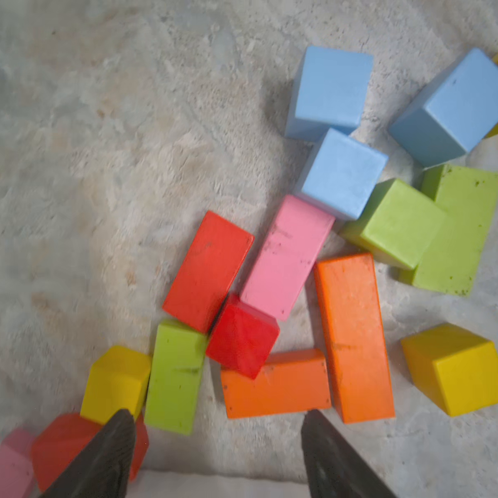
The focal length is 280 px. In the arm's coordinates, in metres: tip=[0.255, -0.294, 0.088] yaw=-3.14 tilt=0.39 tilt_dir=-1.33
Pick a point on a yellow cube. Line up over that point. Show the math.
Yellow cube: pixel (453, 360)
Spot straight below the gripper: (228, 356)
Gap right in the picture ≈ 0.110 m
Gap up in the picture ≈ 0.003 m
Picture right, in the arm's axes = (cos(yaw), sin(yaw)) = (cos(-3.14), sin(-3.14)) = (-1.000, -0.002)
Picture up, in the arm's axes = (-sin(yaw), cos(yaw)) = (0.002, -1.000)
Move = gap right × picture right + gap up × picture up = 0.110 × (-1.000, -0.002) + 0.003 × (0.002, -1.000) = (-0.110, -0.003) m
Goal = tip + move = (0.255, -0.294) + (-0.110, -0.003) = (0.145, -0.297) m
Distance to move = √((-0.110)² + (-0.003)²) = 0.110 m
Already lined up (within 0.02 m)? 0.110 ≥ 0.02, so no
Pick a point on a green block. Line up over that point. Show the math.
Green block: pixel (179, 350)
Spot straight below the gripper: (228, 356)
Gap right in the picture ≈ -0.029 m
Gap up in the picture ≈ -0.002 m
Picture right, in the arm's axes = (cos(yaw), sin(yaw)) = (cos(-3.14), sin(-3.14)) = (-1.000, -0.002)
Picture up, in the arm's axes = (-sin(yaw), cos(yaw)) = (0.002, -1.000)
Move = gap right × picture right + gap up × picture up = -0.029 × (-1.000, -0.002) + (-0.002) × (0.002, -1.000) = (0.029, 0.002) m
Goal = tip + move = (0.255, -0.294) + (0.029, 0.002) = (0.284, -0.292) m
Distance to move = √(0.029² + 0.002²) = 0.029 m
Already lined up (within 0.02 m)? 0.029 ≥ 0.02, so no
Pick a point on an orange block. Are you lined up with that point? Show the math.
Orange block: pixel (345, 275)
Spot straight below the gripper: (228, 356)
Gap right in the picture ≈ 0.062 m
Gap up in the picture ≈ 0.039 m
Picture right, in the arm's axes = (cos(yaw), sin(yaw)) = (cos(-3.14), sin(-3.14)) = (-1.000, -0.002)
Picture up, in the arm's axes = (-sin(yaw), cos(yaw)) = (0.002, -1.000)
Move = gap right × picture right + gap up × picture up = 0.062 × (-1.000, -0.002) + 0.039 × (0.002, -1.000) = (-0.062, -0.039) m
Goal = tip + move = (0.255, -0.294) + (-0.062, -0.039) = (0.193, -0.333) m
Distance to move = √((-0.062)² + (-0.039)²) = 0.073 m
Lined up (within 0.02 m)? 0.073 ≥ 0.02, so no
